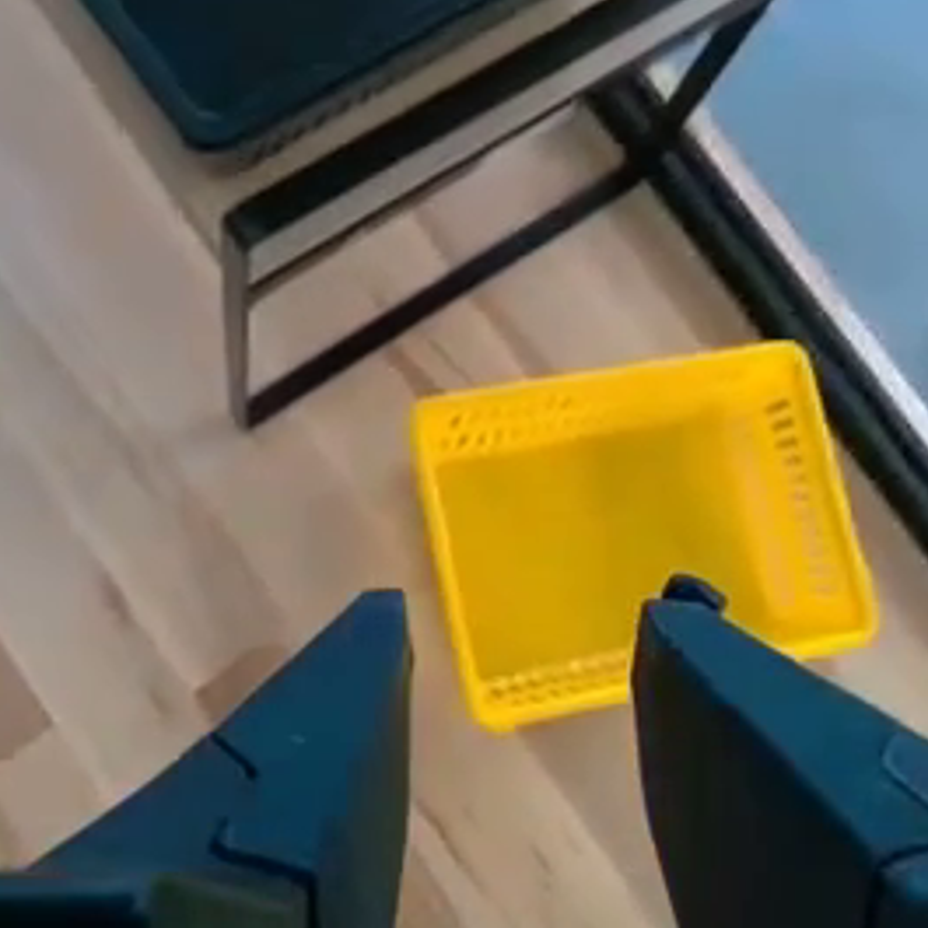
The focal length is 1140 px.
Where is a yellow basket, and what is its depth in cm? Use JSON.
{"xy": [618, 478], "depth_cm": 45.5}
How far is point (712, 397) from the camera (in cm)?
44.9
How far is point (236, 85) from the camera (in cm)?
31.1
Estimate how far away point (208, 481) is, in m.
0.428
